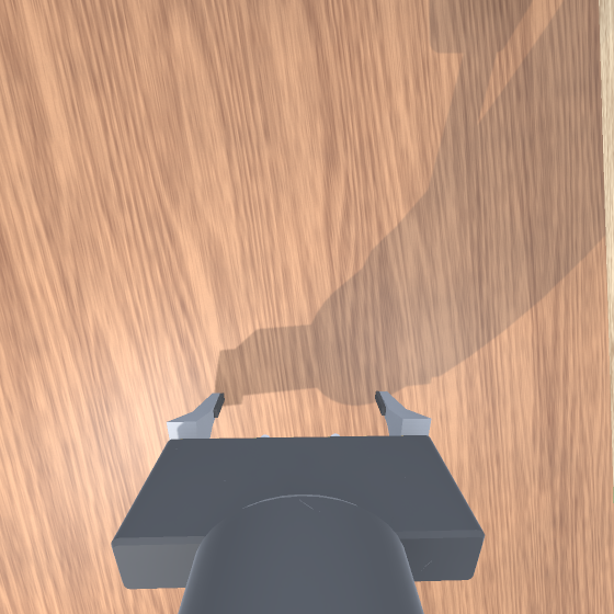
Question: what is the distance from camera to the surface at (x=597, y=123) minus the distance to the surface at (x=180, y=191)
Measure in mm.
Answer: About 33 millimeters.

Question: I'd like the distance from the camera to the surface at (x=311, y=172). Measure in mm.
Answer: About 185 millimeters.

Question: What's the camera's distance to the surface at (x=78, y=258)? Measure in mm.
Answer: About 171 millimeters.

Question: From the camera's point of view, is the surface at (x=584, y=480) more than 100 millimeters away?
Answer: Yes.

